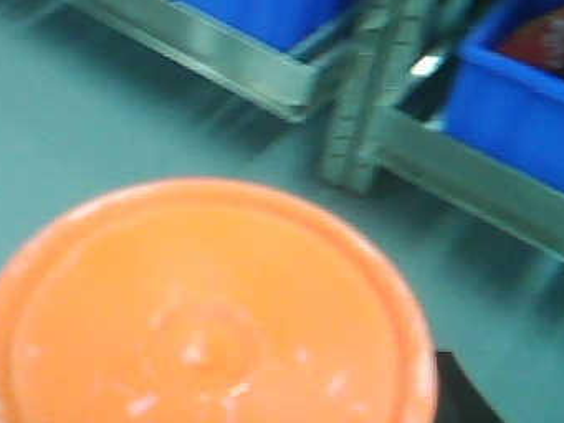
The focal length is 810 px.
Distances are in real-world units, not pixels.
1. Distance between the spot at pixel 126,159 and the spot at pixel 321,157 please
Don't use digits.
thirty-eight centimetres
2. Determine whether the spot at pixel 126,159 is positioned at a distance of less than 280 centimetres from the camera.
yep
3. The spot at pixel 454,326: less than 100 centimetres from camera?
nope
4. Let me know the depth of the spot at pixel 321,157. Don't use digits.
one hundred sixty-two centimetres
5. Find the distance between the spot at pixel 478,109 and the spot at pixel 0,99. Don't use digits.
ninety-four centimetres
